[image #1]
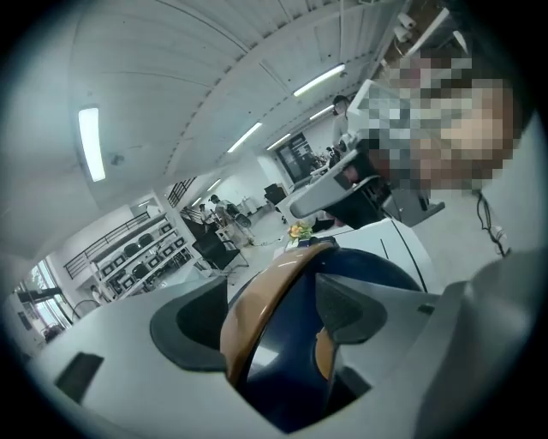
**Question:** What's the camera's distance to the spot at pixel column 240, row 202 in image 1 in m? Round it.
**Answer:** 5.7 meters

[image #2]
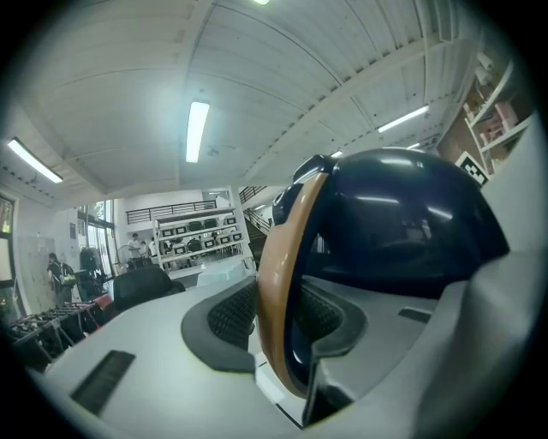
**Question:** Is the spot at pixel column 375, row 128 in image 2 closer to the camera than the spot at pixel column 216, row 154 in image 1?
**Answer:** Yep

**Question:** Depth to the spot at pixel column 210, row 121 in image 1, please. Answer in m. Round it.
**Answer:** 2.1 meters

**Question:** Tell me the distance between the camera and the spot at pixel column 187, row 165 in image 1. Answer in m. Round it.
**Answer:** 3.2 meters

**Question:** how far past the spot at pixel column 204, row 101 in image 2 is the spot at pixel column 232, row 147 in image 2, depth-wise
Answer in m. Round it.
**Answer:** 1.4 meters

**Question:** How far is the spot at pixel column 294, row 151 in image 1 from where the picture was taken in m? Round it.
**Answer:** 5.4 meters

